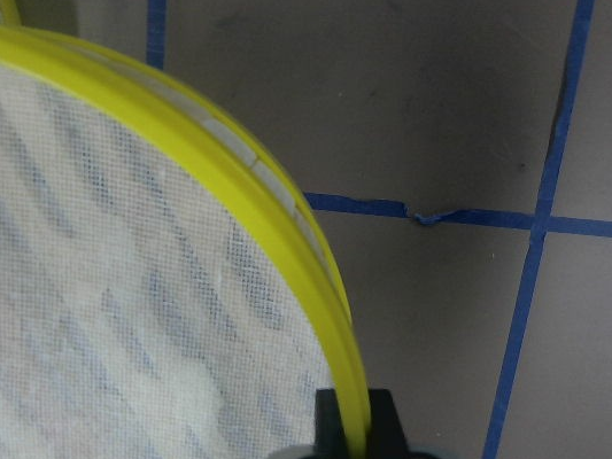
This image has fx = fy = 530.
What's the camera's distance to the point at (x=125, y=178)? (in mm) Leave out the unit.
146
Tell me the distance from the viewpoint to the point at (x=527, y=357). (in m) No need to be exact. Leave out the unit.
0.35
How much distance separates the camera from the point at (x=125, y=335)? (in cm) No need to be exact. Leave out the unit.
17
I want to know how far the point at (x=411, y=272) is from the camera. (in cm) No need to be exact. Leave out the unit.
33
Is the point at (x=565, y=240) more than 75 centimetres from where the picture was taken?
No.
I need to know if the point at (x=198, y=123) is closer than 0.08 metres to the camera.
No.
